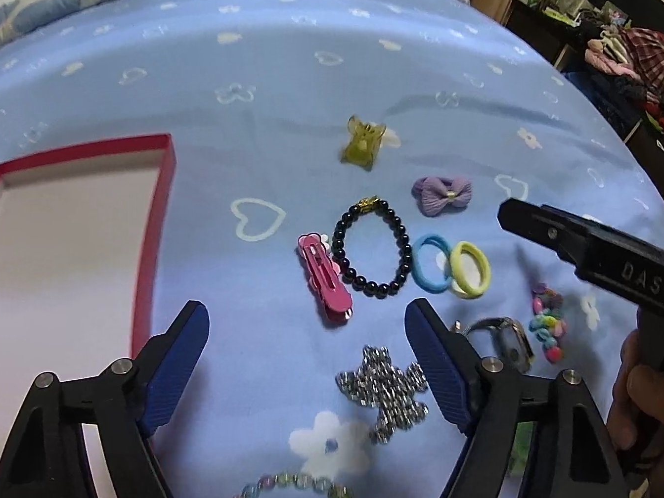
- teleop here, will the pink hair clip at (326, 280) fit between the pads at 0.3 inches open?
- No.
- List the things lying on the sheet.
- There is a yellowish claw clip, a bow, a pink hair clip, beaded bracelets, two hair ties, a silver chain, a watch and a box.
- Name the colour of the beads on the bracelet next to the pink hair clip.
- Black.
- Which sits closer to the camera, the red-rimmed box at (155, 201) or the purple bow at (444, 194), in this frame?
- The red-rimmed box.
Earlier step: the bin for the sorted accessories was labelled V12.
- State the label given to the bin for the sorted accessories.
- The bin was labelled V12.
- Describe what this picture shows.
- A gripper is held over a blue patterned sheet scattered with hair accessories and jewellery, with a red-rimmed white box at the left.
